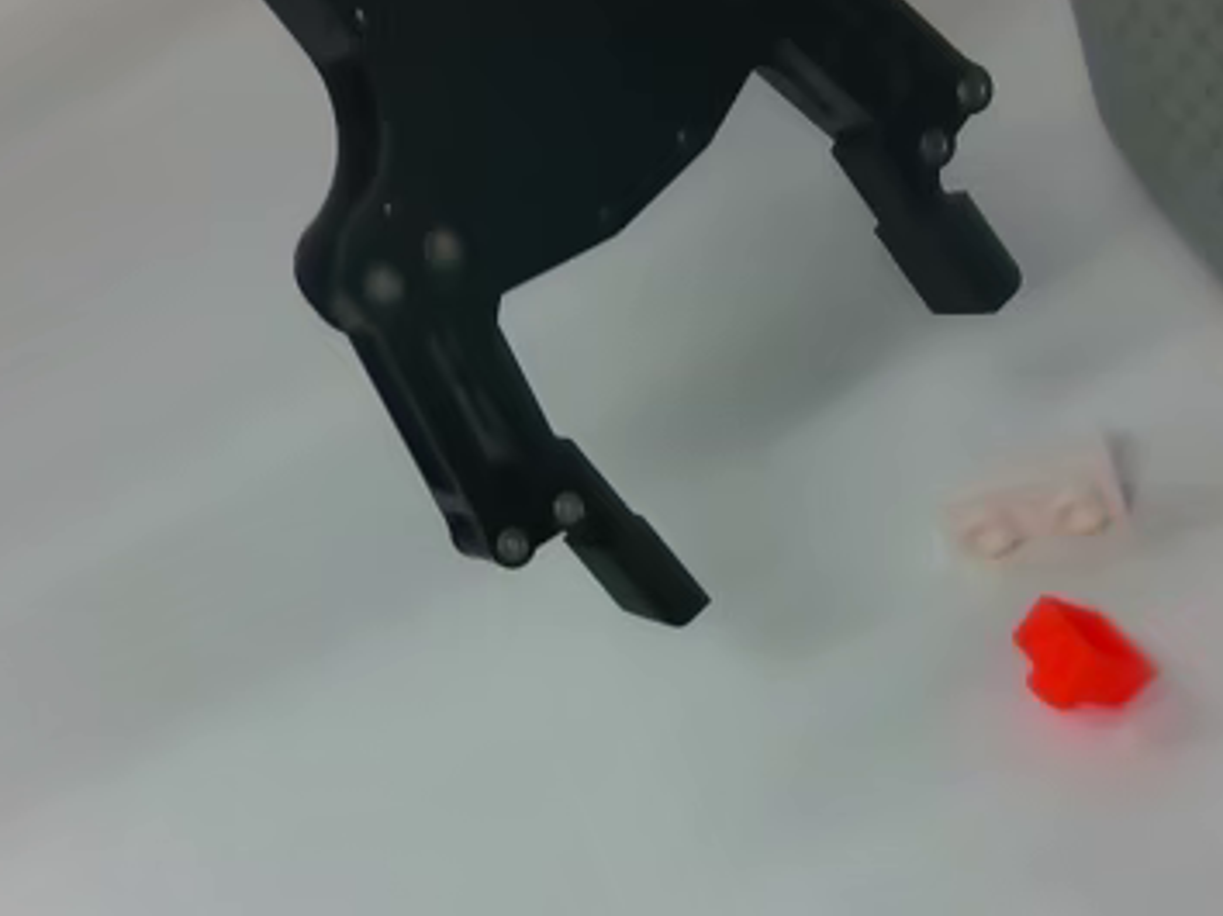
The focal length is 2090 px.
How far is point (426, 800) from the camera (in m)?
0.39
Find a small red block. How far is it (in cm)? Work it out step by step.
Position in the image: (1076, 648)
Endpoints: (1030, 615), (1120, 706)
Span in pixels = sqrt((1120 - 1030)^2 + (706 - 615)^2) = 128 px
Physical span: about 2.1 cm
Depth = focal length * physical span / span in pixels = 2090 * 2.1 / 128 = 34.3 cm
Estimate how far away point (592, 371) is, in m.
0.45
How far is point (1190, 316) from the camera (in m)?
0.39
